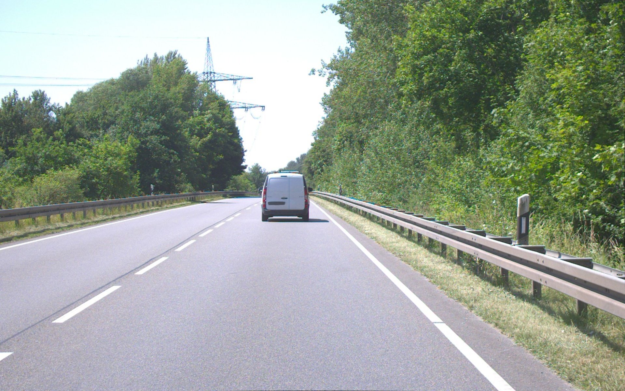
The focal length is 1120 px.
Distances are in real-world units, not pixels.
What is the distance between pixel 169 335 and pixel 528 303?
14.1 ft

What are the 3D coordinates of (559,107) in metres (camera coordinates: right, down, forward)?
(5.91, -1.99, 26.48)

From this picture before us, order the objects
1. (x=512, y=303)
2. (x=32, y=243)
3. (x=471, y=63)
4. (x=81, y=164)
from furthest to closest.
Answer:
(x=81, y=164), (x=471, y=63), (x=32, y=243), (x=512, y=303)

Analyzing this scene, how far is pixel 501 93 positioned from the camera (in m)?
38.9

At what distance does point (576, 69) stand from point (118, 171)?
36859mm

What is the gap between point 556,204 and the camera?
79.6 ft

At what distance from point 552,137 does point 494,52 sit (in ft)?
34.6

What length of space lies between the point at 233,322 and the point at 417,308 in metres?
2.38

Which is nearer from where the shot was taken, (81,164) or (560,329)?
(560,329)

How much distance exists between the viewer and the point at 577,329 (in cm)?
1065

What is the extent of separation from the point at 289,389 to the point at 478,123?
34586 millimetres

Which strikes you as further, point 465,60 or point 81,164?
point 81,164

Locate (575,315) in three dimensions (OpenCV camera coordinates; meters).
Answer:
(2.58, 1.21, 10.90)

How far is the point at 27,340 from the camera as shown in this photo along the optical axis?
34.5 feet

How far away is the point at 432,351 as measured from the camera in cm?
991

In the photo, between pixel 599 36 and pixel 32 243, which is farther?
pixel 599 36

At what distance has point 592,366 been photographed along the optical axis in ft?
28.5

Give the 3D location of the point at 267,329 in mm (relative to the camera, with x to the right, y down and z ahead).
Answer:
(-436, 1379, 11223)

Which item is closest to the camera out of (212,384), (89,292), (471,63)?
(212,384)

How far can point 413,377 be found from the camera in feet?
28.4

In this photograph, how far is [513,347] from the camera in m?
10.0

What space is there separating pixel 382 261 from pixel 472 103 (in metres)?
17.9

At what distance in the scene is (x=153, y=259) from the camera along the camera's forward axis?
68.2 feet
